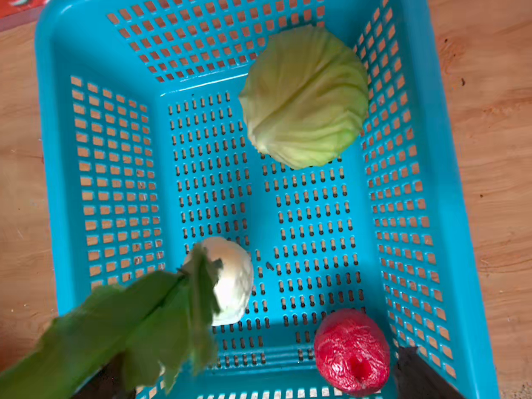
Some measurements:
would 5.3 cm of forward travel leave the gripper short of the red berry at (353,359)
Yes.
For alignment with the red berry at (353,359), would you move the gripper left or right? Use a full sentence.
Horizontally, the red berry at (353,359) is offset from the gripper to the right.
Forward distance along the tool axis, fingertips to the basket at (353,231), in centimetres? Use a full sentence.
Ignoring sideways offset, the basket at (353,231) is ahead of the fingertips along the gripper's axis by 16.3 cm.
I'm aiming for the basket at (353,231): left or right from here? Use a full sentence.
To grasp the basket at (353,231), the jaws have to slide right.
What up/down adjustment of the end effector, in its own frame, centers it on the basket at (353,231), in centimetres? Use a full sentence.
The up/down offset of the basket at (353,231) from the tool axis, in the gripper's own frame, is 5.7 cm down.
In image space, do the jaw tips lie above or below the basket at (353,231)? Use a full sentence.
In the photo, the jaw tips are below the basket at (353,231).
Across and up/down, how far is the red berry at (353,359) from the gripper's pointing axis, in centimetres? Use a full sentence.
The alignment correction needed for the red berry at (353,359) in gripper coordinates is 6.9 cm to the right and 11.1 cm down.
